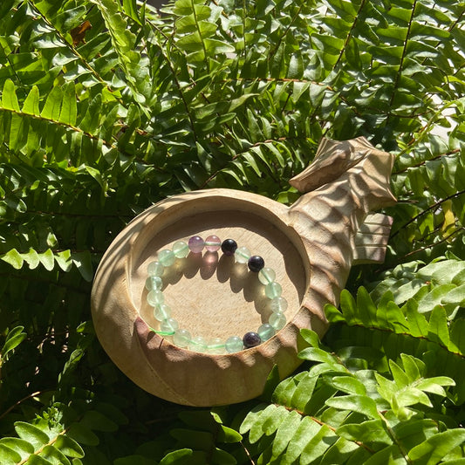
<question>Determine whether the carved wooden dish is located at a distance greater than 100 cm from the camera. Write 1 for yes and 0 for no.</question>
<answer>0</answer>
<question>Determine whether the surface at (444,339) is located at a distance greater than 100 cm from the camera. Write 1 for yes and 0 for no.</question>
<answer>0</answer>
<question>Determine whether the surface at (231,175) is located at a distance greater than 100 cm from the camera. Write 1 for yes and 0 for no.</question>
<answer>0</answer>
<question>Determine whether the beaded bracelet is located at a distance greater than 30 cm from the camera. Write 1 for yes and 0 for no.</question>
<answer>1</answer>
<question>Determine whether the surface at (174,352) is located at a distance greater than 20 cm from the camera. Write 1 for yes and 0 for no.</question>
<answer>1</answer>
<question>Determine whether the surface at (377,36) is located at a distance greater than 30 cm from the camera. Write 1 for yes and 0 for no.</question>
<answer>1</answer>
